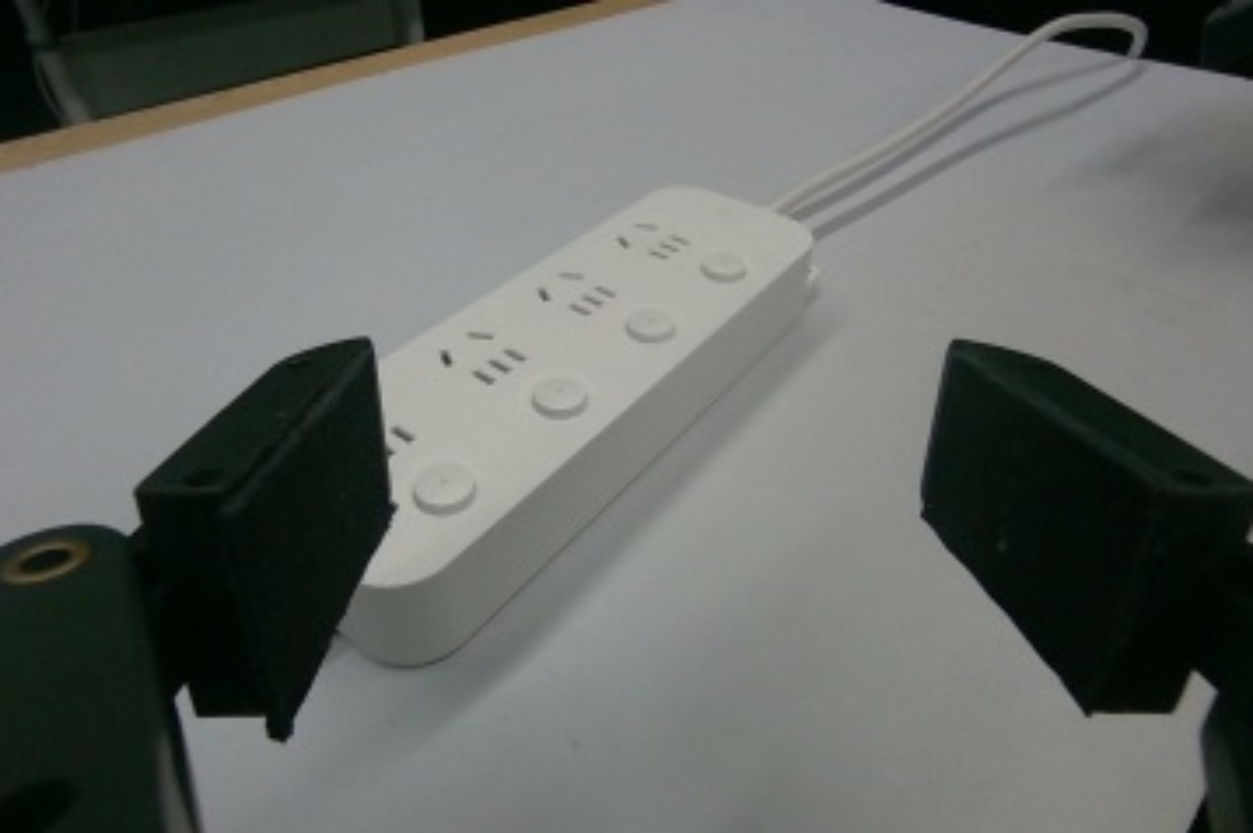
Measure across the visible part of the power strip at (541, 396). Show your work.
True size ≈ 7.3 cm
Edges: (460, 313), (626, 483)
Size in the image = √((626 - 460)² + (483 - 313)²) = 238 px
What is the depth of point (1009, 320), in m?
0.288
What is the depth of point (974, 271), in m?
0.315
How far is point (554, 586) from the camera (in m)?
0.197
